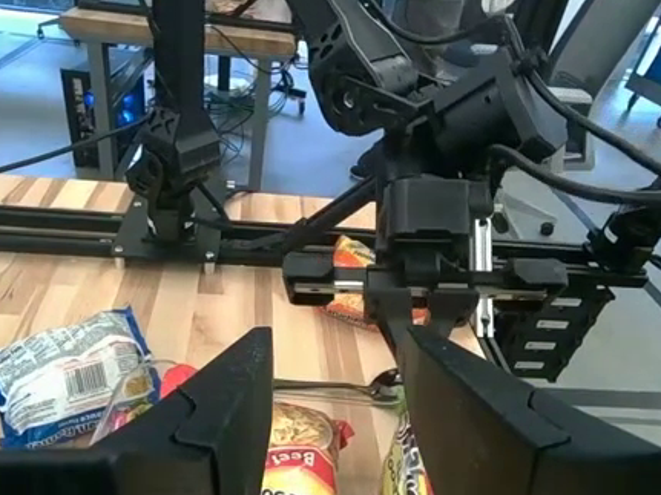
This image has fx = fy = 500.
The spot at (335, 413) and the spot at (267, 252): which of them is farther from the lens?
The spot at (267, 252)
Farther one, the spot at (537, 158) or the spot at (592, 22)?
The spot at (592, 22)
The spot at (200, 403) is it farther from camera than the spot at (131, 249)?
No
Please estimate how far the spot at (335, 413) lies from the spot at (200, 403). [centimetres] No need to be exact.
~41 centimeters
Where along the depth axis is the spot at (138, 86), counting from the camera? [centimetres] No need to be exact.
~224 centimeters
